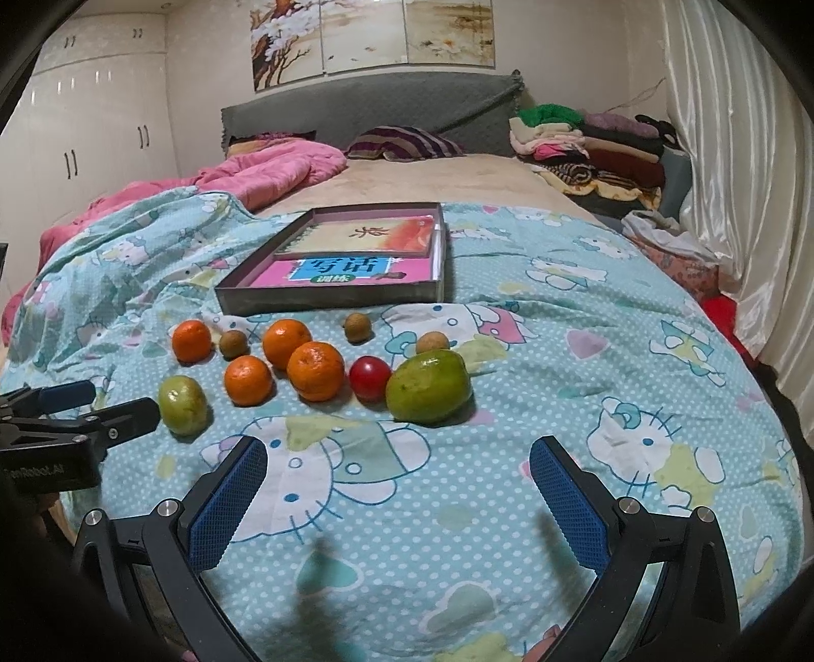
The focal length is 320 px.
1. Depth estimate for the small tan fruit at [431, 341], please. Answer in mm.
~211 millimetres
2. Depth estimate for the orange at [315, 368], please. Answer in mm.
~194 millimetres
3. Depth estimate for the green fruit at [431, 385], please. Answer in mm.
~175 millimetres
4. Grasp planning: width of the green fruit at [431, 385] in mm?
~51 millimetres
